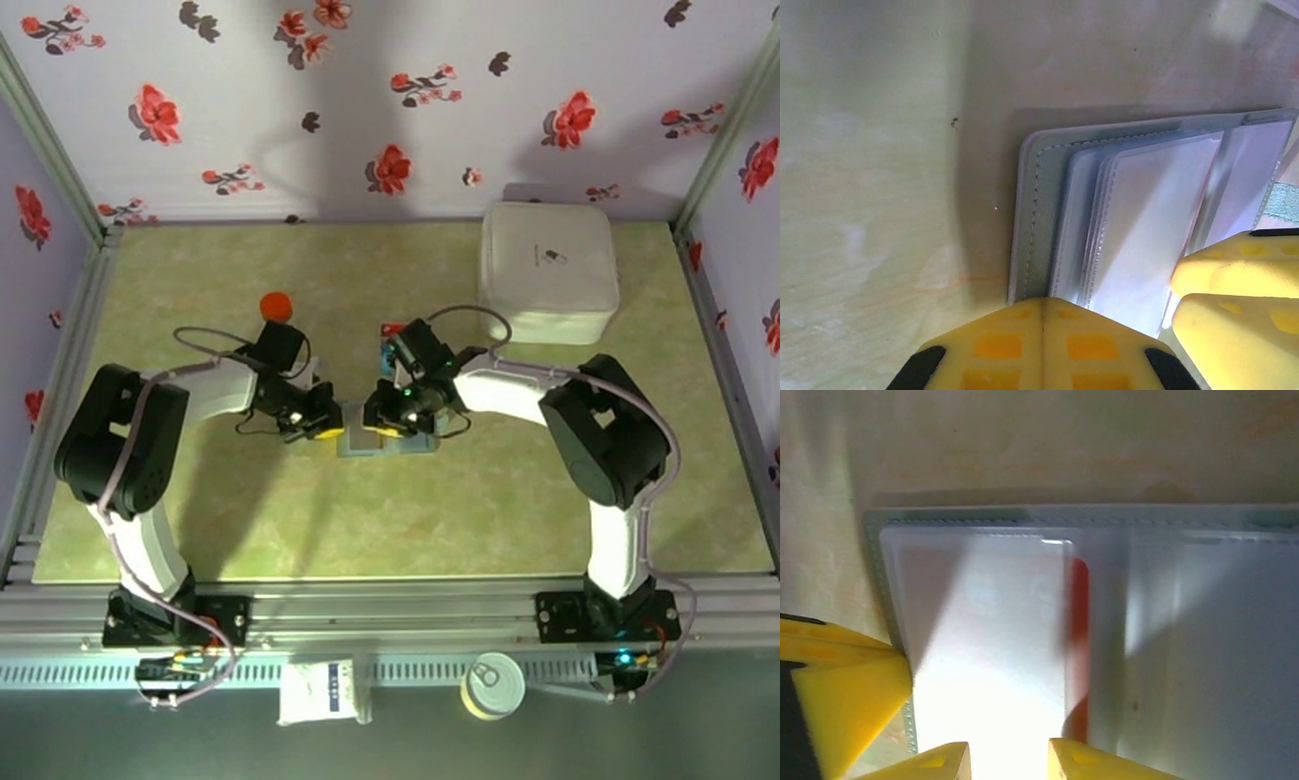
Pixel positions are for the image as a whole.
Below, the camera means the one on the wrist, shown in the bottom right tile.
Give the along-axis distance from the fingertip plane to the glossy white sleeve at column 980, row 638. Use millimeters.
23mm

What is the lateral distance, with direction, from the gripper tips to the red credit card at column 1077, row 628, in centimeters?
1.6cm to the right

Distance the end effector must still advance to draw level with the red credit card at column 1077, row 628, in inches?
0.3in

